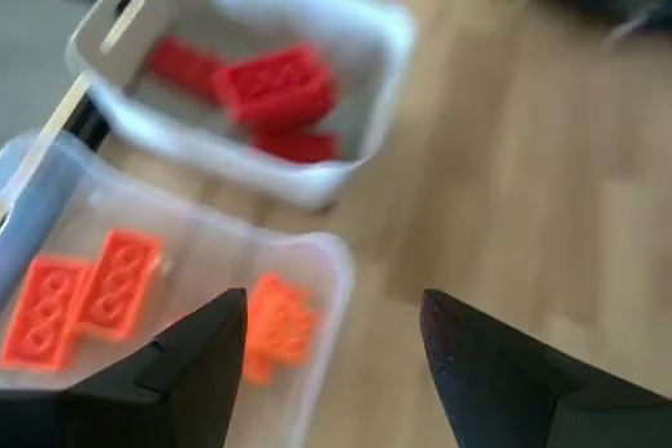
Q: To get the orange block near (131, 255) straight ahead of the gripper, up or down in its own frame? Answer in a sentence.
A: In the gripper's own frame, the vertical direction toward the orange block near (131, 255) is down.
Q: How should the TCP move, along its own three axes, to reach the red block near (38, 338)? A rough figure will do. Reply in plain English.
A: About 16 centimeters to the left, 8 centimeters down and 11 centimeters forward.
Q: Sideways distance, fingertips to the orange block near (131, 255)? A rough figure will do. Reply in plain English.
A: 12 centimeters to the left to line up with the orange block near (131, 255).
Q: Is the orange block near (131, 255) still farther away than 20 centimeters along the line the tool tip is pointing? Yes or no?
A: no
